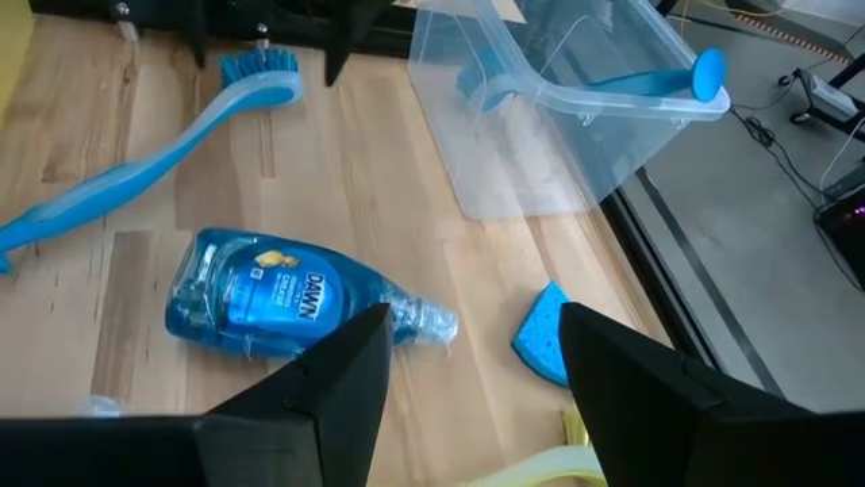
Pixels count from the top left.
**Question:** Which ways, and how much each, should the gripper shift so its fingertips land on the blue sponge? No need to be exact.
**Answer:** Right by 0.06 metres, then down by 0.12 metres, then forward by 0.18 metres

**Question:** Does the soap bottle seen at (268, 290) lie on the left-hand or right-hand side of the gripper?
**Answer:** Left

**Question:** how far away is the soap bottle from the camera in this shot
No need to be exact.
**Answer:** About 0.25 metres

